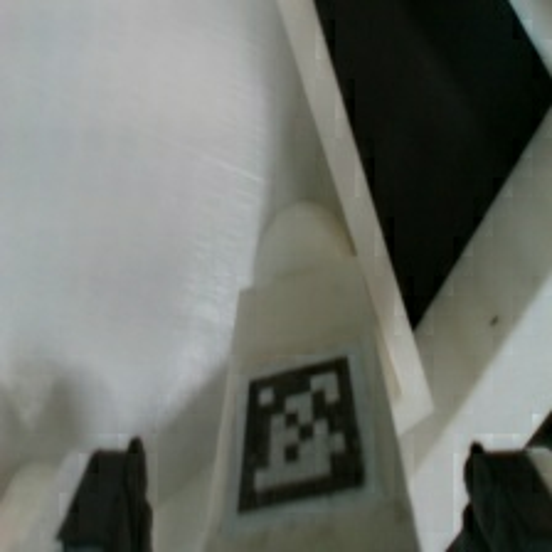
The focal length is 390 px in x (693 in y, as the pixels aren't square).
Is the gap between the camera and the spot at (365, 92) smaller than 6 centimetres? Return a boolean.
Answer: false
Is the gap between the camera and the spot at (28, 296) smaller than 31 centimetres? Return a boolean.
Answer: true
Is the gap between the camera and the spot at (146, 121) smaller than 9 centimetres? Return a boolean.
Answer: false
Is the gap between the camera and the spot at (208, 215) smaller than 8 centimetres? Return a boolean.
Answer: false
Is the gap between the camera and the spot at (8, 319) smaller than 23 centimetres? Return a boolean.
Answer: true
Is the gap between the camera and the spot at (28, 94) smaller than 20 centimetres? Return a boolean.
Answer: true
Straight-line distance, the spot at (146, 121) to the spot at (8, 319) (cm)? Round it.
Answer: 7 centimetres
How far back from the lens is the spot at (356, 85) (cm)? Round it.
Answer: 12 centimetres
